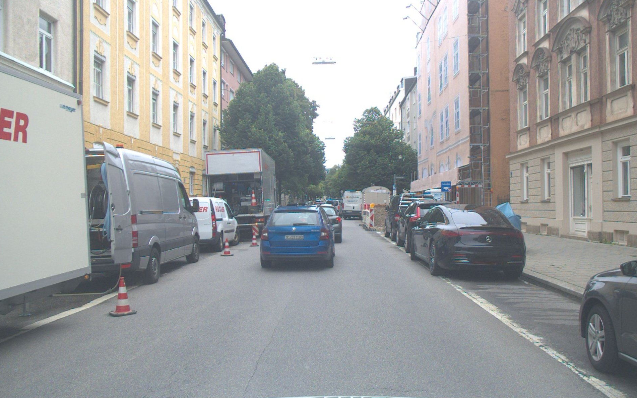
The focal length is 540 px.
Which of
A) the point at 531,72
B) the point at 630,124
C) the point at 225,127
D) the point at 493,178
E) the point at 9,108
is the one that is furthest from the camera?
the point at 225,127

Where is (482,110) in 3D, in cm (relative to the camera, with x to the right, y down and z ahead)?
(947, -490, 3119)

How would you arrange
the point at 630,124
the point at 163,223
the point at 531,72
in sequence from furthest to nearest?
the point at 531,72 > the point at 630,124 > the point at 163,223

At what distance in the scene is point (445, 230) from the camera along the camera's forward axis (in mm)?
11229

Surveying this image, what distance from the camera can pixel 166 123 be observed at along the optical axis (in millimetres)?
32564

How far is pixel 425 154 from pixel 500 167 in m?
15.4

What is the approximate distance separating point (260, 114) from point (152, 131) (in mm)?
17154

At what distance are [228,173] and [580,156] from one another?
573 inches

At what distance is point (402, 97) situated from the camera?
2934 inches

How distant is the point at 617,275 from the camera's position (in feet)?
16.1

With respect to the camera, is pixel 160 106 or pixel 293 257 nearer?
pixel 293 257

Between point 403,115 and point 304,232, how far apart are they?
63.2m

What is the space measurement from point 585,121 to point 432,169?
20.0 metres

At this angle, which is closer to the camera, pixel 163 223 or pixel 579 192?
pixel 163 223

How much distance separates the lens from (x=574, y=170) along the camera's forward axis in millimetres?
21404

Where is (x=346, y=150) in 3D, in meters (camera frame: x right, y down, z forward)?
(3.06, -5.07, 59.86)

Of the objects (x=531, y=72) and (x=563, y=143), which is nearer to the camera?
(x=563, y=143)

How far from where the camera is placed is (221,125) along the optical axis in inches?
1688

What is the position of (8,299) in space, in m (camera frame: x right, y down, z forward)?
(-3.16, 0.98, 5.57)

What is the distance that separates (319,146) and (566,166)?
3444 cm

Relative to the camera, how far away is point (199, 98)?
40426 mm

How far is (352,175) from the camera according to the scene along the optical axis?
58.3 meters

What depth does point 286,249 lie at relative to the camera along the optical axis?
11963 millimetres
